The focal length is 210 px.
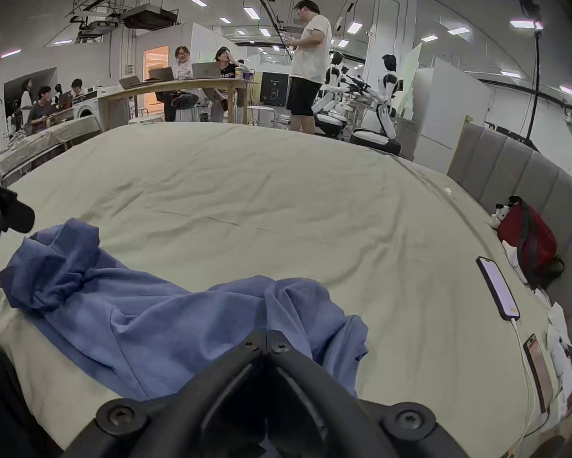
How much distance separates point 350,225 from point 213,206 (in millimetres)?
228

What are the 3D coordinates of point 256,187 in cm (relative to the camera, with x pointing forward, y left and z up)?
(39.6, 5.6, 8.1)

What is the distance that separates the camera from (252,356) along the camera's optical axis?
7.3cm

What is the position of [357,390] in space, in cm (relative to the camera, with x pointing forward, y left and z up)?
(14.0, -6.5, -13.9)

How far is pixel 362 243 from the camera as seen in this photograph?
0.308 metres

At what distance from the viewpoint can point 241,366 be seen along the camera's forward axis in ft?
0.221

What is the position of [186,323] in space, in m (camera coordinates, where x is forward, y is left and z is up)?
(0.113, 0.063, -0.060)

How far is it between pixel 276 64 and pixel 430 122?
20.803 ft

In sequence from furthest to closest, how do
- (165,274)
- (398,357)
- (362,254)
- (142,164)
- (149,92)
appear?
(149,92), (142,164), (362,254), (165,274), (398,357)

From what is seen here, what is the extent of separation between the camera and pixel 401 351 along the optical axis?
0.567 ft

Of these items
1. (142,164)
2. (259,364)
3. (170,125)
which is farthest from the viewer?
(170,125)

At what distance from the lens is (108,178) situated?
0.364m

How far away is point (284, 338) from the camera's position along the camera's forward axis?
88 mm

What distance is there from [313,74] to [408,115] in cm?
213.3

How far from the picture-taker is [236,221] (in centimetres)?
30.0

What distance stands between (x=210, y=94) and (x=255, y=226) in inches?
98.15

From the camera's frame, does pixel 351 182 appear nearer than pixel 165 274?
No

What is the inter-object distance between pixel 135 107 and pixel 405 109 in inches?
154.71

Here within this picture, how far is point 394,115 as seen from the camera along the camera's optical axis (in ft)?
7.967

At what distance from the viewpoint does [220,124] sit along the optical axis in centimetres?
92.0

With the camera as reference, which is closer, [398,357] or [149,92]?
[398,357]

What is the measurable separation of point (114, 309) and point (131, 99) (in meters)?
3.234
